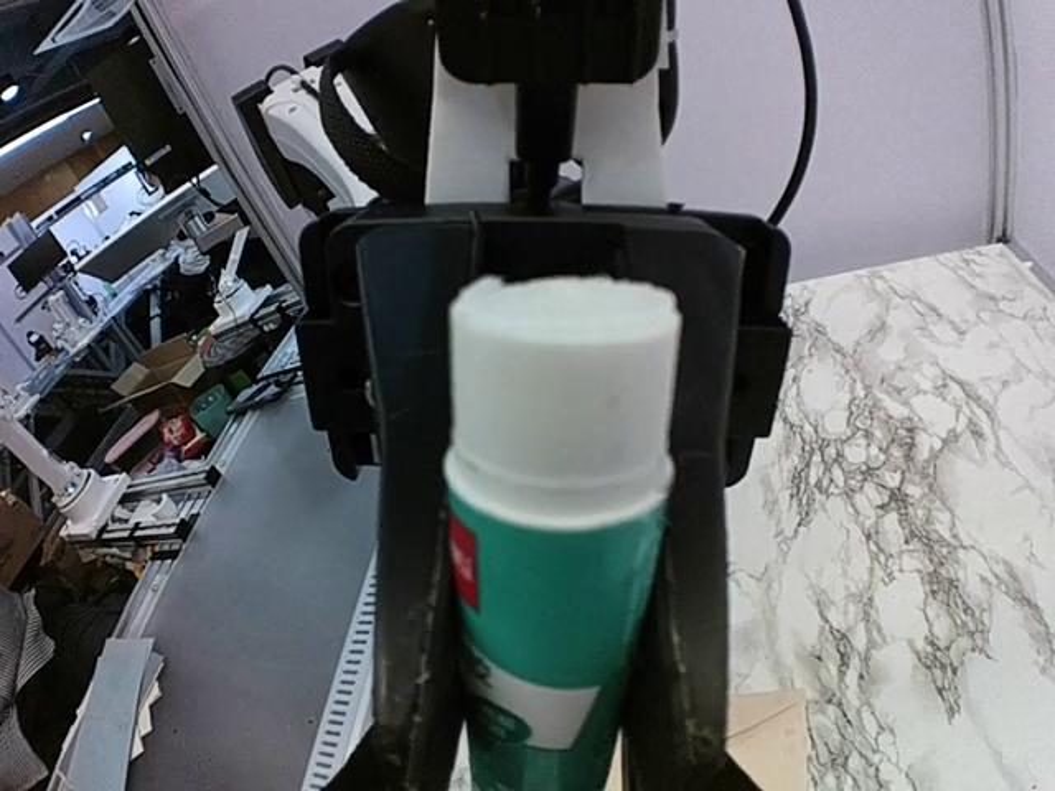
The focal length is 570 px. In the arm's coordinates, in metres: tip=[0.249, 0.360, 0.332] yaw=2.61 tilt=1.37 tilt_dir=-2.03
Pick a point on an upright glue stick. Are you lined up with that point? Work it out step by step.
Upright glue stick: pixel (553, 544)
Where the gripper would land, going straight down: (520, 680)
Gap right in the picture ≈ 0.023 m
Gap up in the picture ≈ -0.015 m (measured in the arm's xy plane; from this camera angle, the point appears above the landing spot)
Picture right, in the arm's axes = (cos(yaw), sin(yaw)) = (cos(2.61), sin(2.61)) = (-0.862, 0.507)
Picture up, in the arm's axes = (-sin(yaw), cos(yaw)) = (-0.507, -0.862)
Move = gap right × picture right + gap up × picture up = 0.023 × (-0.862, 0.507) + (-0.015) × (-0.507, -0.862) = (-0.012, 0.025) m
Goal = tip + move = (0.249, 0.360) + (-0.012, 0.025) = (0.237, 0.385) m
Length of the move = √((-0.012)² + 0.025²) = 0.028 m
Lined up (within 0.02 m)? 0.028 ≥ 0.02, so no
